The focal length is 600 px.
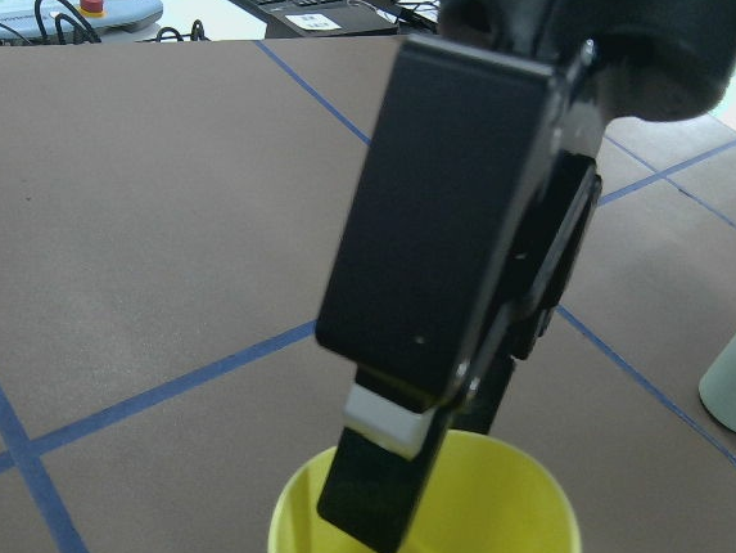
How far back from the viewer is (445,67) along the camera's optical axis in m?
0.09

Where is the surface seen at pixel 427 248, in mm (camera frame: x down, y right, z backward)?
(-4, 9, -93)

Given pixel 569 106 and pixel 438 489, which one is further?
pixel 438 489

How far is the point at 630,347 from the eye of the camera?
1.660 ft

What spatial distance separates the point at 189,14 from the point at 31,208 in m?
0.63

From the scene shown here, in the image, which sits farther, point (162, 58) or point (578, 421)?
point (162, 58)

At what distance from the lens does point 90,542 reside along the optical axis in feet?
0.91

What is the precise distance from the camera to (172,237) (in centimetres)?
43.8

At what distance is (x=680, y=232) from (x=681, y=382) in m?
0.27

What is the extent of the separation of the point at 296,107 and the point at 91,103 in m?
0.20

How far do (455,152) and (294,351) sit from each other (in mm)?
317

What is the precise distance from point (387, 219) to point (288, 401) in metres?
0.29

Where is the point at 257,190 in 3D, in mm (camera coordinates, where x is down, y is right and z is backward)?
(-73, -94, -509)

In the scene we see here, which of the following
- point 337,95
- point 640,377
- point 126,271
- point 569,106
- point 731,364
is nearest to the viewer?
point 569,106

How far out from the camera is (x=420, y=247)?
93 mm

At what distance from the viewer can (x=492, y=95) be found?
90 millimetres

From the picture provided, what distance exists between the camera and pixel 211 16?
950 mm

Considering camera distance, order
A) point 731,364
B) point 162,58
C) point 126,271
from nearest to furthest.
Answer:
point 126,271
point 731,364
point 162,58

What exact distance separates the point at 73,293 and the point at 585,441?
13.89 inches

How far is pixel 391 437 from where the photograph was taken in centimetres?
11.8

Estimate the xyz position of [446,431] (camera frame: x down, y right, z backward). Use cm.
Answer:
(3.2, 1.6, -12.4)

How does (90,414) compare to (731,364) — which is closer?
(90,414)

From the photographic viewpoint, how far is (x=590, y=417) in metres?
0.43
